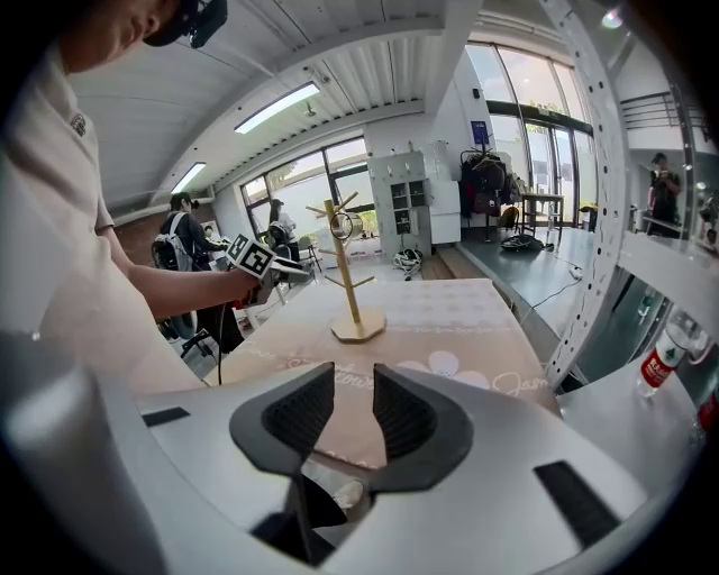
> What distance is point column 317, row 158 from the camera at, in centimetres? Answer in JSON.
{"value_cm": 322.6}
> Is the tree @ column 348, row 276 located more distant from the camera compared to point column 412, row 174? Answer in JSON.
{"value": false}
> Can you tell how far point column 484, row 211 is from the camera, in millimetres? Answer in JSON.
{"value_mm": 2246}
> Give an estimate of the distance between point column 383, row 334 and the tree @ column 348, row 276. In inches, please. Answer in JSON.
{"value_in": 6.8}
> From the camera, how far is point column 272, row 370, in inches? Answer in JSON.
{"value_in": 14.7}
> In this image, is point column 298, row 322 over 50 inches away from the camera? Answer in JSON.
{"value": false}
